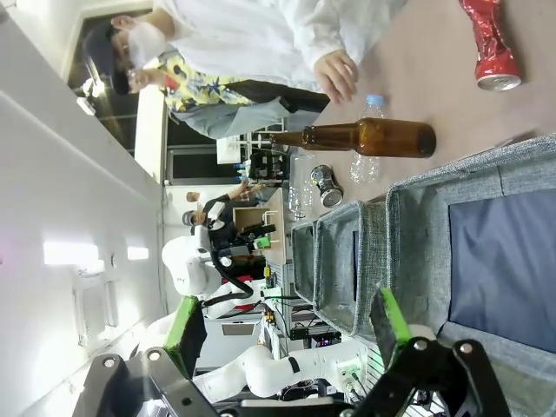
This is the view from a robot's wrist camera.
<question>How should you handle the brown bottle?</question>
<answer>Grip it gently but firmly, and don't drop it.</answer>
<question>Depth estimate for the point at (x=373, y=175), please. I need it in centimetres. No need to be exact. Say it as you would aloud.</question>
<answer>Sixty-three centimetres</answer>
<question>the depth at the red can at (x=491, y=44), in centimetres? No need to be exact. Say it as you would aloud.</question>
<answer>Twenty-three centimetres</answer>
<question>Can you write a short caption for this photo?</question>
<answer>Bottles, cans and fabric bins share a table in a robotics workspace, with people nearby.</answer>
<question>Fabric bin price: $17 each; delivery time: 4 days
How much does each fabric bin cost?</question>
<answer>Each fabric bin costs $17.</answer>
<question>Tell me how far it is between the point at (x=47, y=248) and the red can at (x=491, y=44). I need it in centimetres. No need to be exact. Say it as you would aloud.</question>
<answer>Two hundred sixty-six centimetres</answer>
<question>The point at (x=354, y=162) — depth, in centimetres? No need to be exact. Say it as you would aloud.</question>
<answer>Seventy-two centimetres</answer>
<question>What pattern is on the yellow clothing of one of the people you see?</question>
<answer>A floral-looking print</answer>
